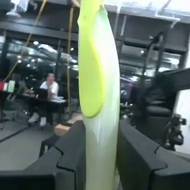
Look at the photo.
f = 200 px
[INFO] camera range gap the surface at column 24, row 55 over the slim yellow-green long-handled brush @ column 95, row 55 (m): 4.50
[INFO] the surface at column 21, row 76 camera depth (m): 4.54
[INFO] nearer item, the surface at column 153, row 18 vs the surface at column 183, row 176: surface at column 183, row 176
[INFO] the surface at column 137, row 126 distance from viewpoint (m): 0.50
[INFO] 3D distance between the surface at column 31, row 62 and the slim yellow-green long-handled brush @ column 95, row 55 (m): 4.76
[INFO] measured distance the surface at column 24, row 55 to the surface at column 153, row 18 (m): 3.04
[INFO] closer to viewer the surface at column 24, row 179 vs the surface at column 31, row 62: surface at column 24, row 179
